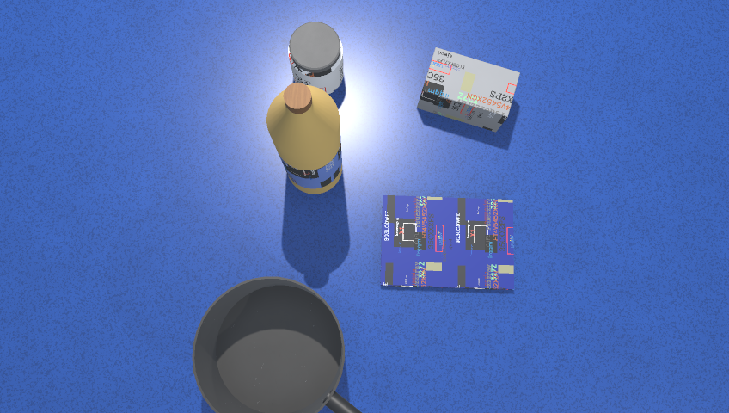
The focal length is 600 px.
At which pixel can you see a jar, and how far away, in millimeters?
(316,56), 868 millimeters

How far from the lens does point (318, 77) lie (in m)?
0.89

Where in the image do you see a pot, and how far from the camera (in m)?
[270,350], 0.890 m

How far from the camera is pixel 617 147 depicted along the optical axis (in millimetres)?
964

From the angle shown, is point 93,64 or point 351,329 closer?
point 351,329

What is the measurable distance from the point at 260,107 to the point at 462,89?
12.78 inches

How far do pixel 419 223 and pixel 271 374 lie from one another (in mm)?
319

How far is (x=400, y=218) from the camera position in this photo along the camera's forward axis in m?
0.92

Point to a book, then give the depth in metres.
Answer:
[447,243], 0.918 metres

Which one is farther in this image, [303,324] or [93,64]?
[93,64]

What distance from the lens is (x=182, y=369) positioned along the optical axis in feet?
2.91

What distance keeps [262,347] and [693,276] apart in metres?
0.67

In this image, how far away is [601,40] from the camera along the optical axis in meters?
1.00

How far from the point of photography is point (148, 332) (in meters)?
0.90

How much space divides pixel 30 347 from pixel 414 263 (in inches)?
23.15

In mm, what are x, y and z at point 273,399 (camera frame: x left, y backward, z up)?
(134, -877, -284)

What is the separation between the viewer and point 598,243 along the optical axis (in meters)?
0.94

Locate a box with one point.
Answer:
[468,89]

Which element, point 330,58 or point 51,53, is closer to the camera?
point 330,58

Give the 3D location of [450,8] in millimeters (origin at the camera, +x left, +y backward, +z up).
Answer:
(-144, -1002, 334)

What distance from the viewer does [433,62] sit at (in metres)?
0.90
